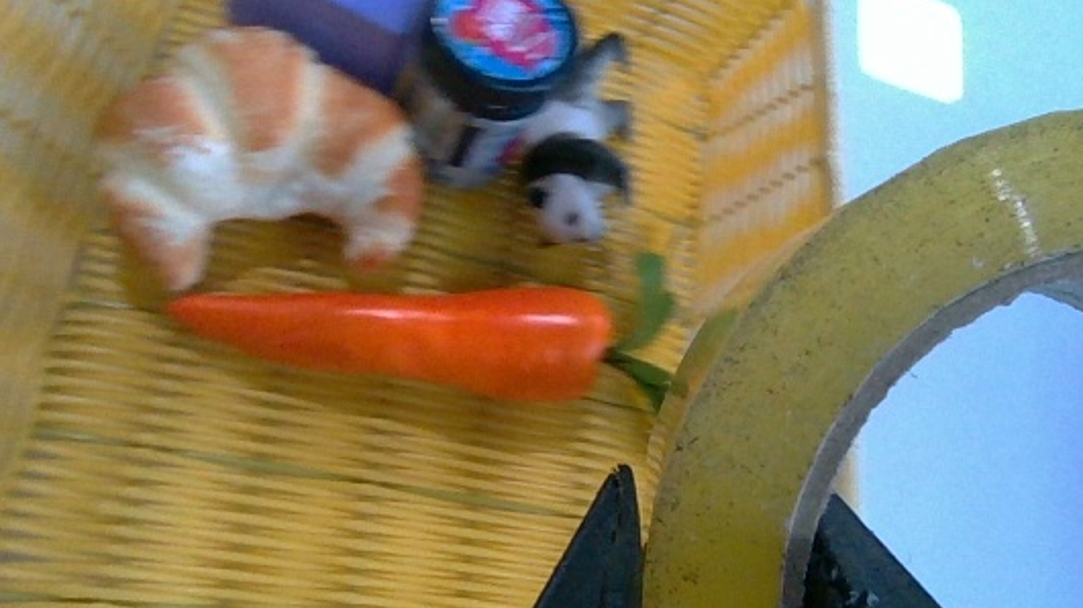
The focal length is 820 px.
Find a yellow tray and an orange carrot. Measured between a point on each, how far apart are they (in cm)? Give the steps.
Yellow tray: pixel (247, 582), depth ≈ 25.0 cm
Orange carrot: pixel (400, 335), depth ≈ 26.6 cm
Gap in the image plane ≈ 8.8 cm
Depth gap = 26.6 - 25.0 = 1.6 cm
Total distance = √(gap in the image plane² + depth gap²) = √(8.8² + 1.6²) = 8.9 cm
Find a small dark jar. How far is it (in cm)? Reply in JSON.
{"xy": [482, 64], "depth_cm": 24.5}
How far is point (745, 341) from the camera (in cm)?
8.5
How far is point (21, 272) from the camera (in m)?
0.24
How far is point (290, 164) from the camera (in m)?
0.26
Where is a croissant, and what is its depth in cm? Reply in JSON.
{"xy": [260, 145], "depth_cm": 25.1}
